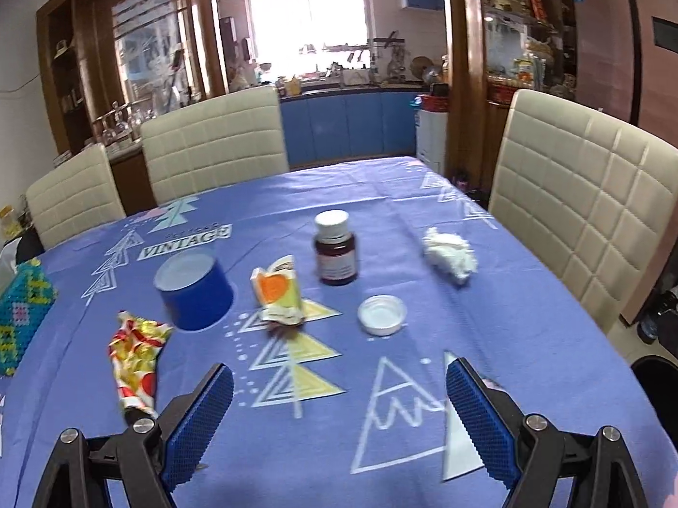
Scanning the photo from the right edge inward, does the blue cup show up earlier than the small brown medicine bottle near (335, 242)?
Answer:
No
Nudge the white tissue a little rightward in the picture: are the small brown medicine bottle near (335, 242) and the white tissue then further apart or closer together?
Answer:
Further apart
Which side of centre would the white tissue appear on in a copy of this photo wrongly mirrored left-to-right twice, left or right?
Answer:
Right
